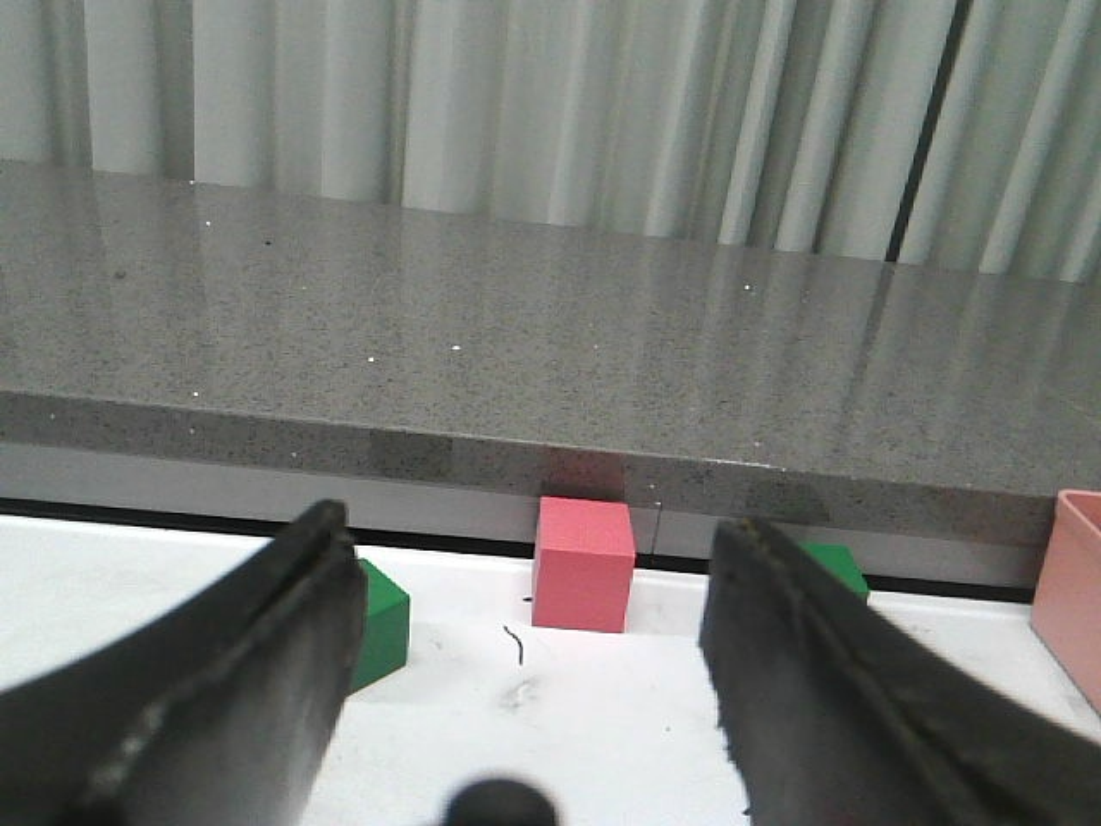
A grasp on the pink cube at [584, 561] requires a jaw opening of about 0.062 m.
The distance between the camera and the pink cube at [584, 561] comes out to 0.520 m.
